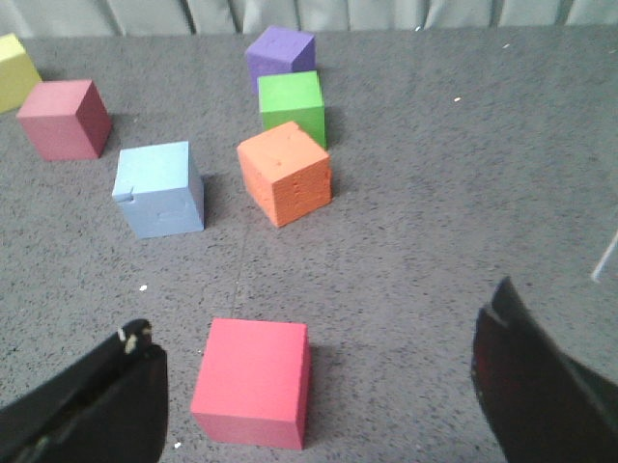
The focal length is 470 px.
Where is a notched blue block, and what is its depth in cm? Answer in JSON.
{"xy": [157, 187], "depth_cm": 40.1}
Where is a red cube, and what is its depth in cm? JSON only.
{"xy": [253, 380], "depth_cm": 28.6}
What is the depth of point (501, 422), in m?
0.10
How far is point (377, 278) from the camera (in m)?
0.40
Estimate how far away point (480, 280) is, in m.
0.39
